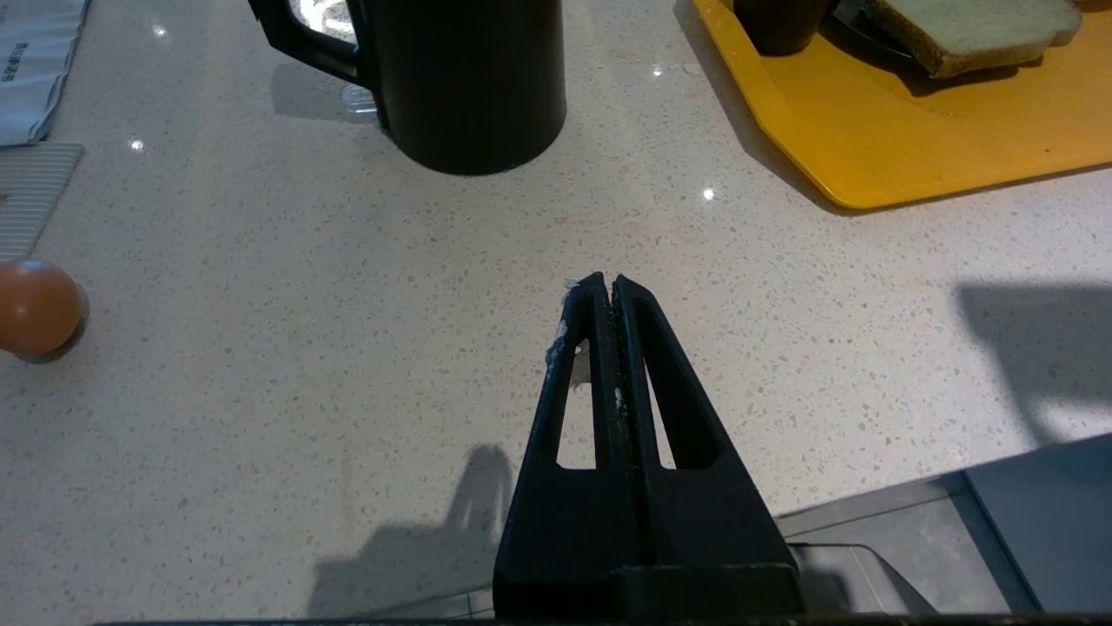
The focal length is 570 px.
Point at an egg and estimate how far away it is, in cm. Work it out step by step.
Position in the image: (36, 306)
Opposite edges: (43, 262), (43, 359)
Span in pixels = 359 − 262 = 97 px
Physical span ≈ 5.5 cm
Depth = focal length × physical span ÷ span in pixels = 570 × 5.5 ÷ 97 = 32.3 cm
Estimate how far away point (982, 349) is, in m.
0.334
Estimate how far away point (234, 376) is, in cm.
32.1
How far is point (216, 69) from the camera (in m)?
0.438
